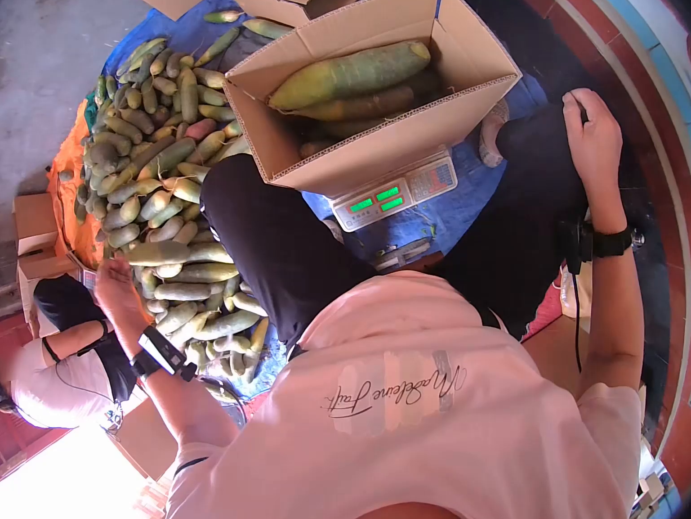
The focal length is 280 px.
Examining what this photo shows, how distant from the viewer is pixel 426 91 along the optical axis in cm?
44.7

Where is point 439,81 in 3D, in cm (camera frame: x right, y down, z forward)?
(18.9, -34.7, 44.1)

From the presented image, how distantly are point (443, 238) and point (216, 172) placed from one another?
578 mm

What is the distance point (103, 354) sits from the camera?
2.185 ft

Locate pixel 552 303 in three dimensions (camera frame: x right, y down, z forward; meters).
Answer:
(0.685, 0.144, 0.718)

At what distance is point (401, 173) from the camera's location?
62.5 cm

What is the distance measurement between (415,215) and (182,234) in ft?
2.172

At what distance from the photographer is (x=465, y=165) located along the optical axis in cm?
68.2

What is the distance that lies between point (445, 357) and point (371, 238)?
1.823 feet

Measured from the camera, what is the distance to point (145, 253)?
0.432 metres

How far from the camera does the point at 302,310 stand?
1.384 ft

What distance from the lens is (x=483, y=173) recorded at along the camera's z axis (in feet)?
2.212

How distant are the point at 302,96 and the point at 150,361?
0.447 meters

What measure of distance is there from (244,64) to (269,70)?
5.9 centimetres

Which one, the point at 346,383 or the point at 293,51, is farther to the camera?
the point at 293,51

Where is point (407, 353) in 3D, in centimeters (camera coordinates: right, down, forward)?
(5.5, 8.3, 23.1)

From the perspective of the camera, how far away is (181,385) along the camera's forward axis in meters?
0.304

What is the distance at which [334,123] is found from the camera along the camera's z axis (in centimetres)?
46.5

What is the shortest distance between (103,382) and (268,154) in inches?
40.85
